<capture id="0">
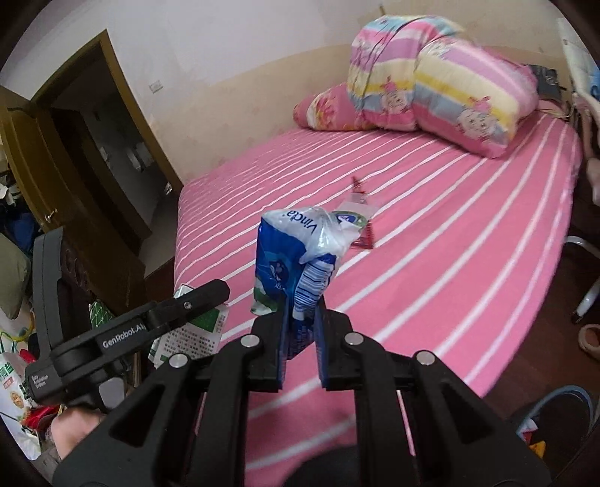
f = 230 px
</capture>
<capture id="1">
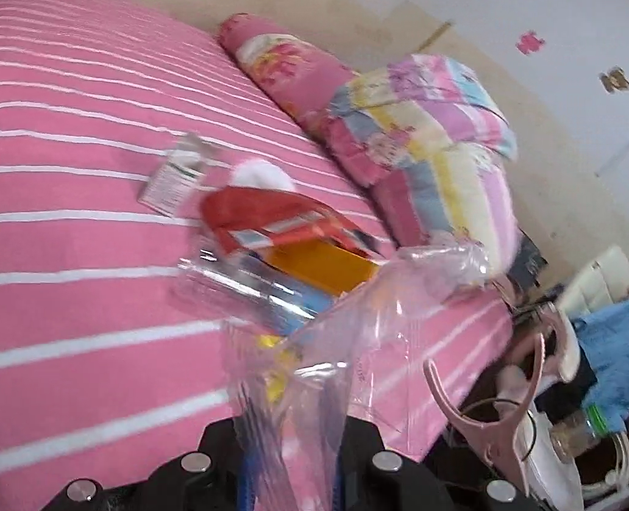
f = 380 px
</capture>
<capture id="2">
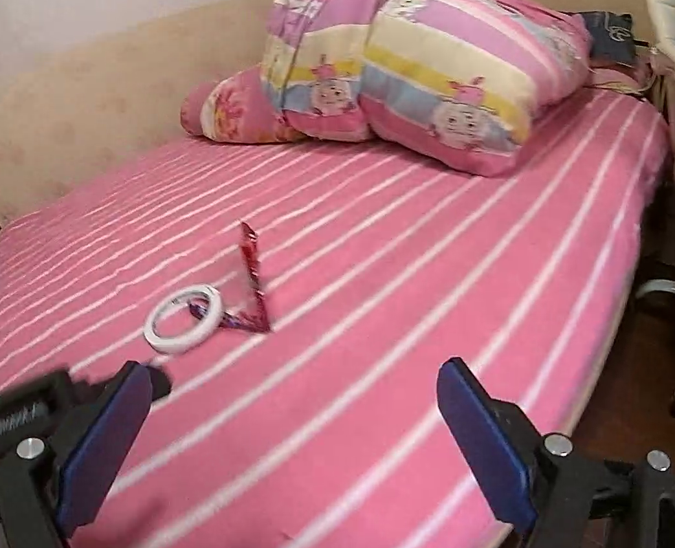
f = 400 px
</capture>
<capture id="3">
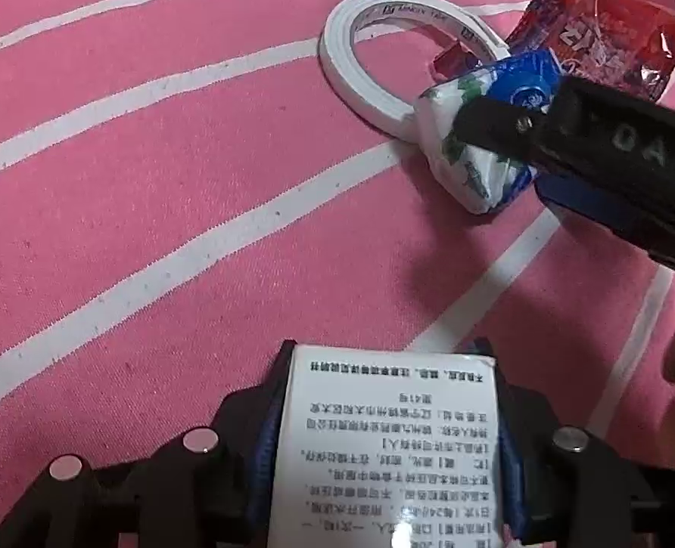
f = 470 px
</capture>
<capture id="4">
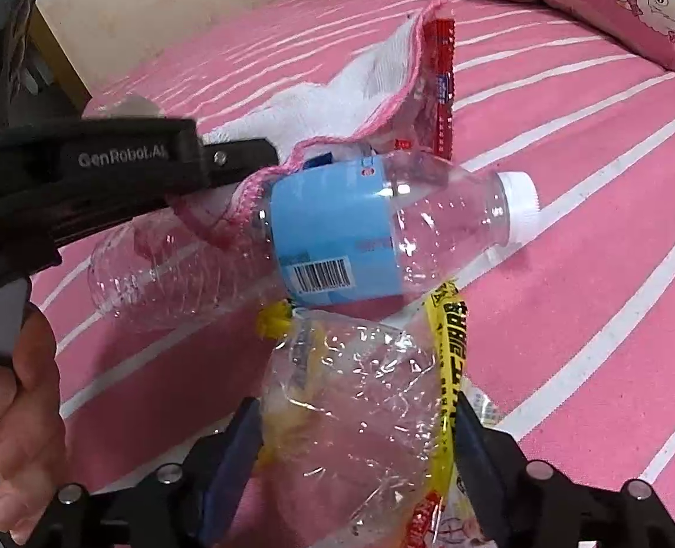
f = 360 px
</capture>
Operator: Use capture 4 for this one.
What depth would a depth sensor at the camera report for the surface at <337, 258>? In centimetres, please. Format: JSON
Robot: {"value_cm": 13.1}
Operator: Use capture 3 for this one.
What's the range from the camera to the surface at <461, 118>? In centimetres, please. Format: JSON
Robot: {"value_cm": 15.7}
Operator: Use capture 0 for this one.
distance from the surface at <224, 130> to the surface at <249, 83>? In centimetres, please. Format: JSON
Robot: {"value_cm": 42.0}
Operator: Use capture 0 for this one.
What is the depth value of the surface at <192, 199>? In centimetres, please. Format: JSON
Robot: {"value_cm": 99.6}
